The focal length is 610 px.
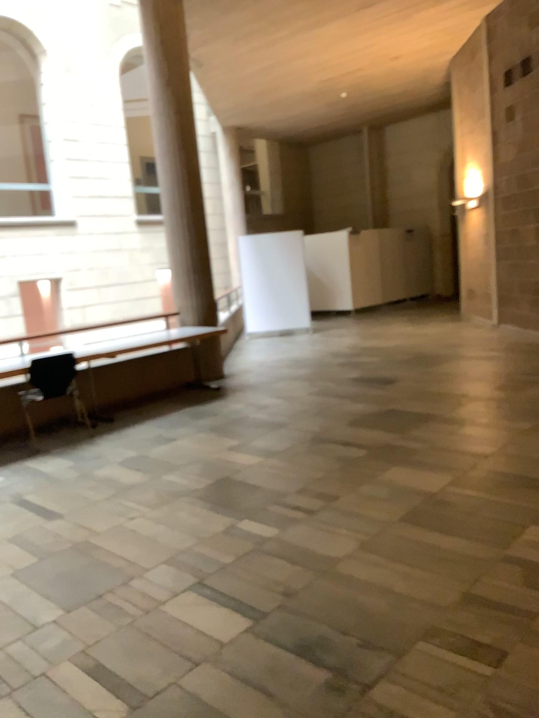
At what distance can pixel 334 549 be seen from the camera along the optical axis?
3.05 m

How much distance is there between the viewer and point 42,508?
3941 mm

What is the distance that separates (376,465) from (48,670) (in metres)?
2.46

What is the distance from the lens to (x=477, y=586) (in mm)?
2605

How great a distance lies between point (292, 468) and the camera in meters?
4.26

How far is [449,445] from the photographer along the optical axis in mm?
4387

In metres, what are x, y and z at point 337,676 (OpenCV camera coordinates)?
(0.23, 1.12, 2.13)

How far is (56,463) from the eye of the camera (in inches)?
191

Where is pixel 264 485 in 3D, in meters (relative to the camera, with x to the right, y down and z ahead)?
(-0.04, 0.85, 4.00)

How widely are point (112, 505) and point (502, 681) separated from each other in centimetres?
257

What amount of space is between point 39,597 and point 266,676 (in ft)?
4.18

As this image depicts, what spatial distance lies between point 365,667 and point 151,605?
101 cm

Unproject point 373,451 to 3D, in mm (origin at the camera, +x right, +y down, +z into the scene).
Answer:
(750, 692, 4426)

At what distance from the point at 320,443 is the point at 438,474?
1.08 m

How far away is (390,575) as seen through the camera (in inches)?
109

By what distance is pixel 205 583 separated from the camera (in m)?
2.83

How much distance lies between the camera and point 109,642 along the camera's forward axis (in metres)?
2.45
